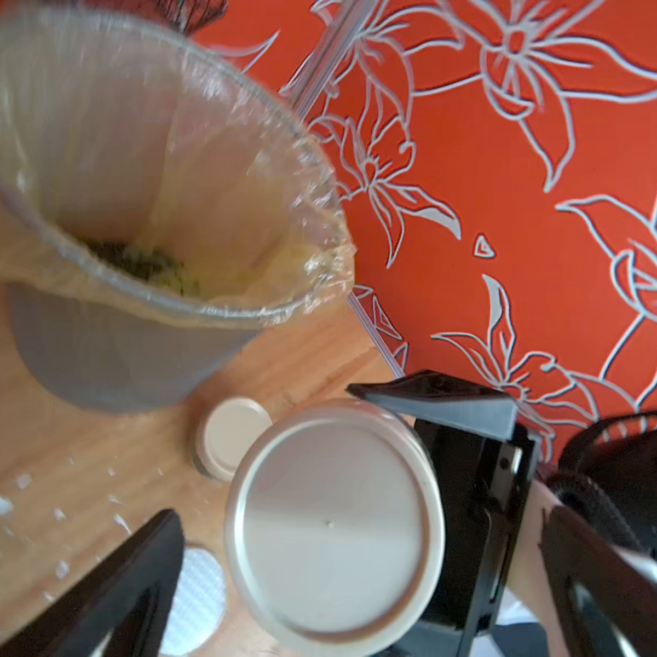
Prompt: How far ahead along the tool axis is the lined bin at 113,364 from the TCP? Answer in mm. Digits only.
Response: 210

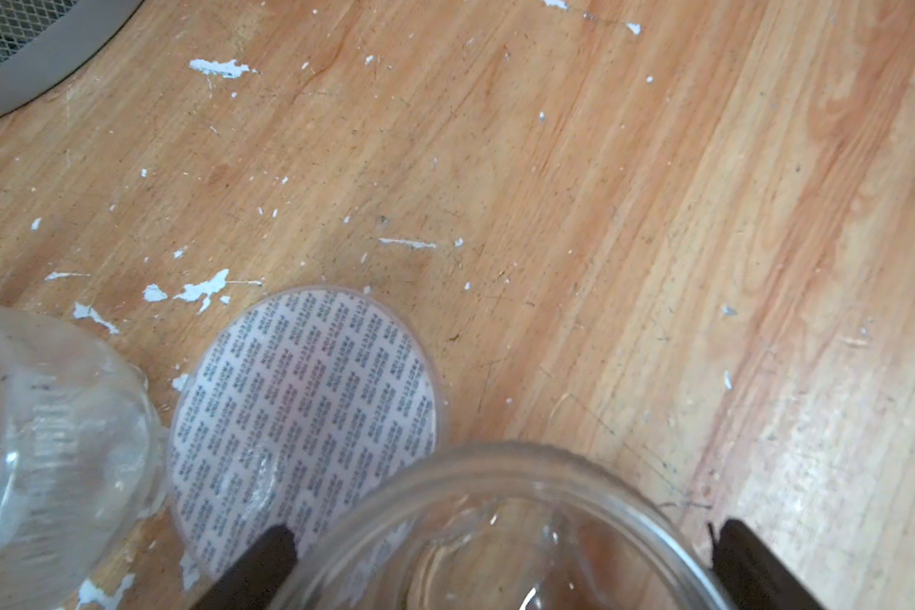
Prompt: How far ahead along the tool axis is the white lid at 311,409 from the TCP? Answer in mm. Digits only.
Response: 54

